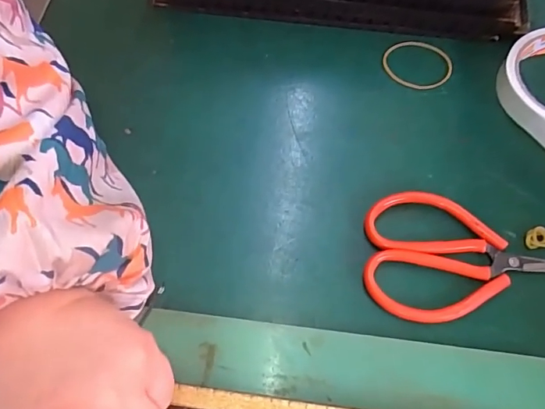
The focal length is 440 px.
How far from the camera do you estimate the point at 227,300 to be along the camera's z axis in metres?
0.254

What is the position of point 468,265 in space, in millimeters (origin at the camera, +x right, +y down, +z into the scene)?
(115, 36, 261)

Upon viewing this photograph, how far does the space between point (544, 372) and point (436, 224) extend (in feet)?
0.317

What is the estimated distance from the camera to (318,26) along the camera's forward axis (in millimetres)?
349

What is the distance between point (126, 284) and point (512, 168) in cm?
25.6

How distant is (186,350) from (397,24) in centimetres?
28.0

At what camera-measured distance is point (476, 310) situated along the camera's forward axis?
9.89 inches

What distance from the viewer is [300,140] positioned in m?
0.305

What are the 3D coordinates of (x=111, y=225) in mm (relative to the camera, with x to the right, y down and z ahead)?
(-75, 10, 205)

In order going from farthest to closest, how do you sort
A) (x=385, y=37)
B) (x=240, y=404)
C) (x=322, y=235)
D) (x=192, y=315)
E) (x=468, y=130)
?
(x=385, y=37)
(x=468, y=130)
(x=322, y=235)
(x=192, y=315)
(x=240, y=404)

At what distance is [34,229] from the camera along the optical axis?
0.177 m

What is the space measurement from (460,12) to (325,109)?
12.5 centimetres

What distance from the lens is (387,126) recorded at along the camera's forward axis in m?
0.312

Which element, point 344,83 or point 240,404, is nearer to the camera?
point 240,404

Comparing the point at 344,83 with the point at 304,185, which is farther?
the point at 344,83

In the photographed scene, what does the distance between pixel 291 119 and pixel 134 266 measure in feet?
0.490

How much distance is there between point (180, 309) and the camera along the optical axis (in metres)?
0.251

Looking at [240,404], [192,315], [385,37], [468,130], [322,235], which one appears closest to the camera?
[240,404]

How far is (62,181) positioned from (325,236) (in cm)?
15.1

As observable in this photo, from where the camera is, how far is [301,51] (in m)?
0.338

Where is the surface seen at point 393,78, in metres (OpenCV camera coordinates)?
(0.091, -0.094, 0.331)

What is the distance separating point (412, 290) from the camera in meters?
0.263

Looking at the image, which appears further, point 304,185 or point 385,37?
point 385,37
